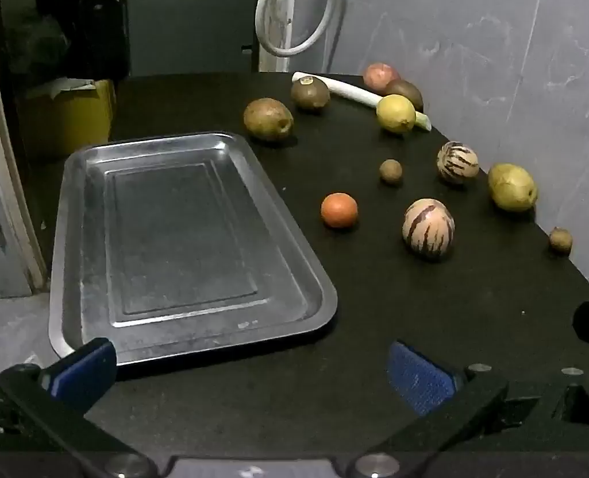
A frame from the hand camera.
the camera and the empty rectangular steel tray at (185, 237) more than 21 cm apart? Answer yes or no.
yes

